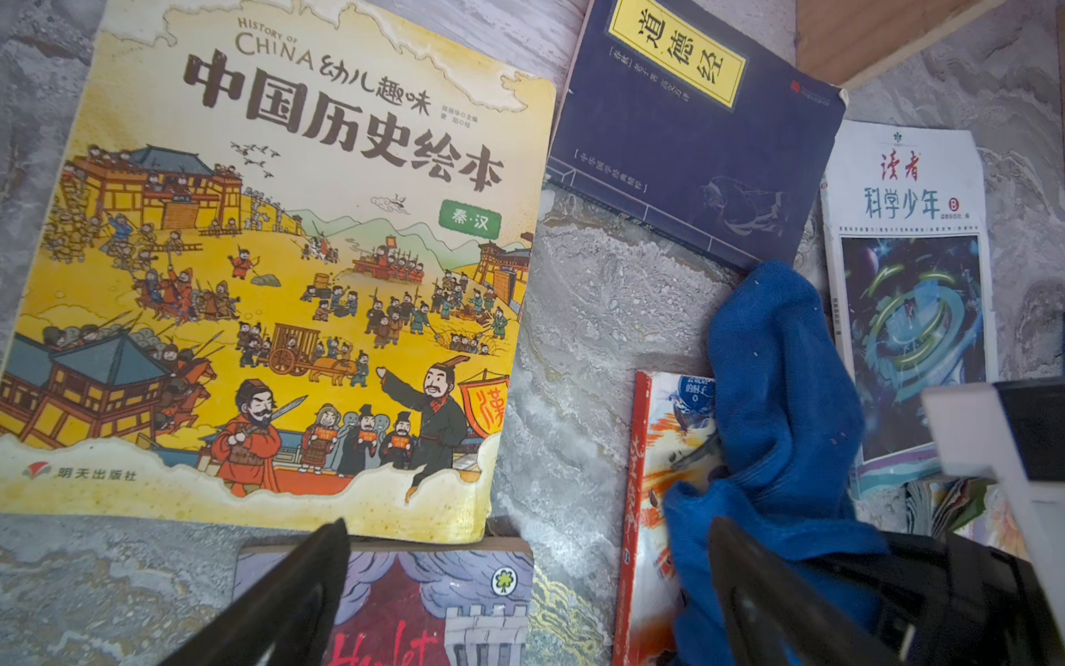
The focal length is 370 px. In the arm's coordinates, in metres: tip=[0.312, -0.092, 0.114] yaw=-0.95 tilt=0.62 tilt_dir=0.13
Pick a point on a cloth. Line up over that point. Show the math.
Cloth: pixel (785, 400)
Going straight down, the gripper lands at: (470, 452)
Error right in the image: about 0.181 m
Error up in the image: about 0.018 m
Image right, in the arm's axes = (cos(yaw), sin(yaw)) = (cos(-0.95), sin(-0.95)) = (0.582, -0.813)
Image up, in the arm's axes = (-sin(yaw), cos(yaw)) = (0.813, 0.582)
Move = error right * image right + error up * image up = 0.181 * (0.582, -0.813) + 0.018 * (0.813, 0.582) = (0.120, -0.137) m
Target = tip + move = (0.312, -0.092) + (0.120, -0.137) = (0.432, -0.229) m
Length of the move = sqrt(0.120^2 + (-0.137)^2) = 0.182 m
Lined up to begin with (within 0.02 m)? 0.182 >= 0.02, so no
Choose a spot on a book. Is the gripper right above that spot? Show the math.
Book: pixel (696, 128)
Going straight down, the gripper lands at: (470, 452)
Error right in the image: about 0.138 m
Error up in the image: about 0.173 m
Image right, in the arm's axes = (cos(yaw), sin(yaw)) = (cos(-0.95), sin(-0.95)) = (0.582, -0.813)
Image up, in the arm's axes = (-sin(yaw), cos(yaw)) = (0.813, 0.582)
Move = error right * image right + error up * image up = 0.138 * (0.582, -0.813) + 0.173 * (0.813, 0.582) = (0.221, -0.012) m
Target = tip + move = (0.312, -0.092) + (0.221, -0.012) = (0.533, -0.104) m
Length of the move = sqrt(0.221^2 + (-0.012)^2) = 0.221 m
Lined up (within 0.02 m)? 0.221 >= 0.02, so no
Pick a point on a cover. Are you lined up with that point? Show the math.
Cover: pixel (904, 176)
Going straight down, the gripper lands at: (470, 452)
Error right in the image: about 0.355 m
Error up in the image: about 0.177 m
Image right, in the arm's axes = (cos(yaw), sin(yaw)) = (cos(-0.95), sin(-0.95)) = (0.582, -0.813)
Image up, in the arm's axes = (-sin(yaw), cos(yaw)) = (0.813, 0.582)
Move = error right * image right + error up * image up = 0.355 * (0.582, -0.813) + 0.177 * (0.813, 0.582) = (0.351, -0.186) m
Target = tip + move = (0.312, -0.092) + (0.351, -0.186) = (0.663, -0.278) m
Length of the move = sqrt(0.351^2 + (-0.186)^2) = 0.397 m
Lined up (within 0.02 m)? 0.397 >= 0.02, so no
